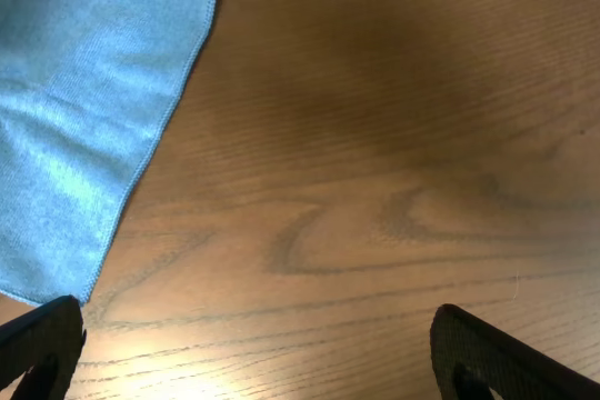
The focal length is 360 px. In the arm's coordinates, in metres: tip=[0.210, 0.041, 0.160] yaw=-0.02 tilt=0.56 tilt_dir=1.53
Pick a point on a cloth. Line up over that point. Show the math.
Cloth: at (21, 172)
Spot straight below the gripper: (253, 275)
Gap right in the image ≈ -0.174 m
Gap up in the image ≈ 0.076 m
Image right, in the arm's axes = (cos(yaw), sin(yaw)) = (cos(-0.02), sin(-0.02)) = (1.000, -0.020)
Image up, in the arm's axes = (-sin(yaw), cos(yaw)) = (0.020, 1.000)
Move = gap right * image right + gap up * image up = -0.174 * (1.000, -0.020) + 0.076 * (0.020, 1.000) = (-0.172, 0.079) m
New position = tip + move = (0.210, 0.041) + (-0.172, 0.079) = (0.038, 0.120) m
Distance to move = sqrt((-0.172)^2 + 0.079^2) = 0.189 m
Lined up to begin with (within 0.02 m)? 0.189 >= 0.02, so no
